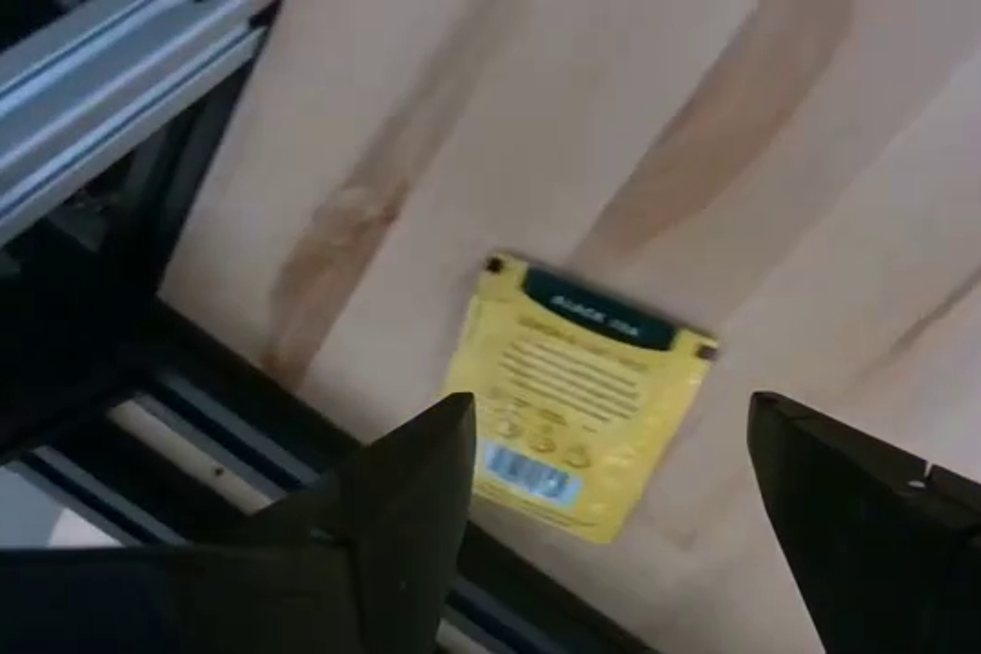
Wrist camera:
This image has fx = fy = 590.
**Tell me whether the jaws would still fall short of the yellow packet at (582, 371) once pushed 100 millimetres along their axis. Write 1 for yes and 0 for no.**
0

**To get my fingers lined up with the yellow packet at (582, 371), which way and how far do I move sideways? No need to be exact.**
Left 7 millimetres

